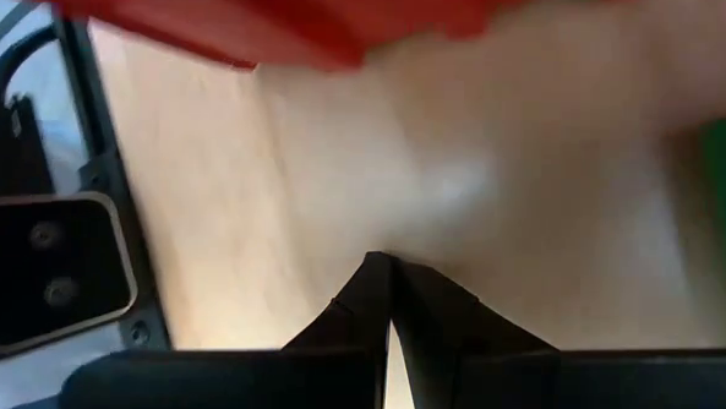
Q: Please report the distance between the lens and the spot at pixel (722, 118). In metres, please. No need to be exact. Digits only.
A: 0.08
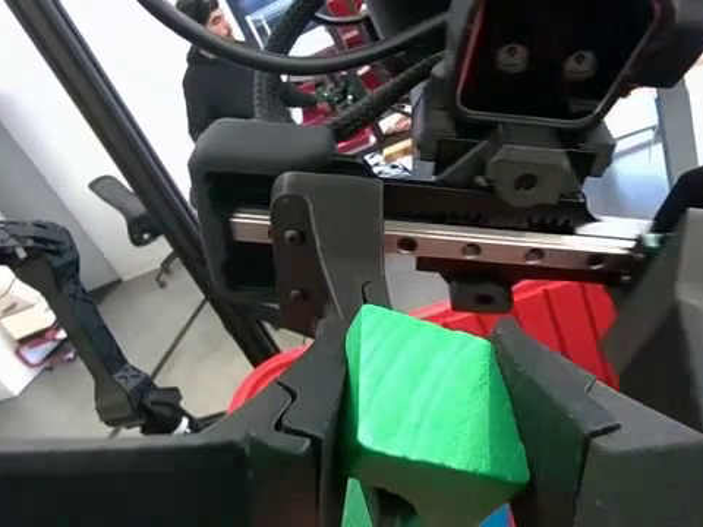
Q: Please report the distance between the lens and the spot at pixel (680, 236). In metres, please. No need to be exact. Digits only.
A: 0.13
